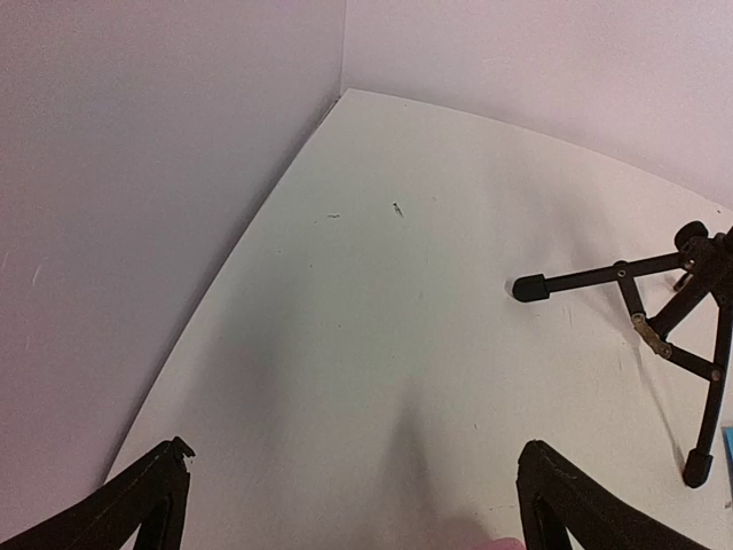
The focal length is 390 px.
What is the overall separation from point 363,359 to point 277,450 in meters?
0.064

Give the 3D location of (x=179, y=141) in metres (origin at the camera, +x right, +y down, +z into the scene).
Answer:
(-0.081, -0.058, 0.159)

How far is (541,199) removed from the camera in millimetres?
303

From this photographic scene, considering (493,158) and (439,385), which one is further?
(493,158)

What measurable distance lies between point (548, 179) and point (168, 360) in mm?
336

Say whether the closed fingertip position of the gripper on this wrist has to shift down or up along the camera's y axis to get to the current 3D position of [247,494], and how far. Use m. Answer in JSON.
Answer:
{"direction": "down", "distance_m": 0.046}

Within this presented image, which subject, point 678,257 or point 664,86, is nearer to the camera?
point 678,257

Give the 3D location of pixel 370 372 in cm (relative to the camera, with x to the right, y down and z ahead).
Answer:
(0.7, 5.3, 19.2)

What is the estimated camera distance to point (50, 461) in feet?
0.340

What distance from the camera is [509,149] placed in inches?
13.98

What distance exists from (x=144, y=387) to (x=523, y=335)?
0.689 ft

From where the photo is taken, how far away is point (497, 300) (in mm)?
227

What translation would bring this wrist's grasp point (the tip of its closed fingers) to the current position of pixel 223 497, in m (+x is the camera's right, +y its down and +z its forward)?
(-0.058, 0.048, 0.051)

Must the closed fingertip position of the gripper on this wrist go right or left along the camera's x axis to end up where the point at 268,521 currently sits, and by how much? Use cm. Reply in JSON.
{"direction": "left", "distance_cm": 3.7}

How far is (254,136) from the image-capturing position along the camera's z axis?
239 millimetres

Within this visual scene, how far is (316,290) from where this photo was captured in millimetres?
224

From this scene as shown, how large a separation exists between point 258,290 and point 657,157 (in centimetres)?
47.6

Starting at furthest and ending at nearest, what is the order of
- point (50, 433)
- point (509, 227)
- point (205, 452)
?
1. point (509, 227)
2. point (205, 452)
3. point (50, 433)

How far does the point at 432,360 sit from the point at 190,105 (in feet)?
0.573

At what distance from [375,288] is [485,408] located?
9.3 centimetres

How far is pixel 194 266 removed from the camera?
20.4 cm

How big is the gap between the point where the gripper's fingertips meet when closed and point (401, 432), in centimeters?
8.5

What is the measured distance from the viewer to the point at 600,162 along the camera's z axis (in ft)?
1.199

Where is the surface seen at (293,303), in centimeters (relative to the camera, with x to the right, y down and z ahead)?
(-3.5, 1.9, 21.8)

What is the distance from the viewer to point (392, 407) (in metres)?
0.180

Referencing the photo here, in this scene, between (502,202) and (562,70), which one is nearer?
(502,202)

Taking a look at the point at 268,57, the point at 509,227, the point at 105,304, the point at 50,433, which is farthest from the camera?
the point at 509,227
